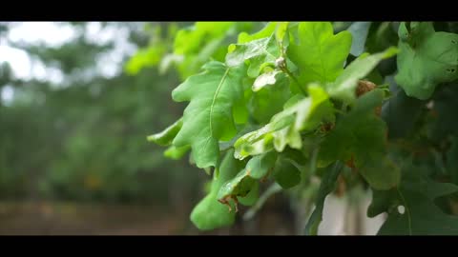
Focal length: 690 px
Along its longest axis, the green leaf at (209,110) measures 9.0 centimetres.
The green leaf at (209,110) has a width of 5.2 centimetres.
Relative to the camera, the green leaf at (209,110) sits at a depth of 59.1 centimetres.
